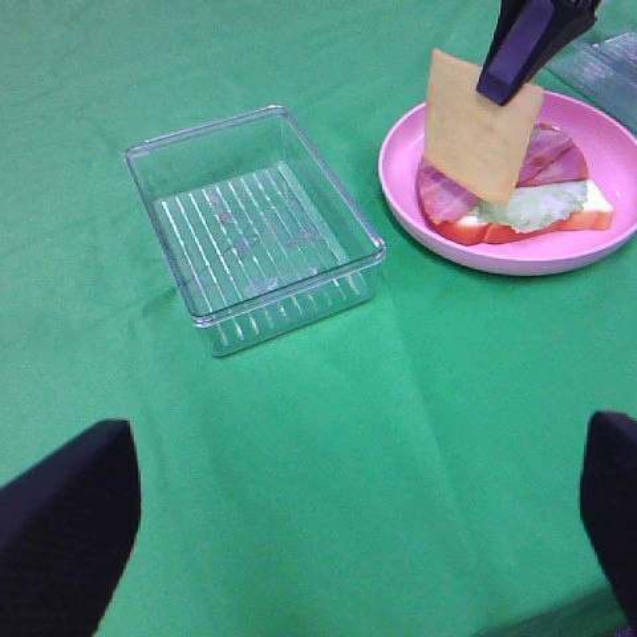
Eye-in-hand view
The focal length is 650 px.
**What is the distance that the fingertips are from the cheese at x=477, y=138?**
36.3 centimeters

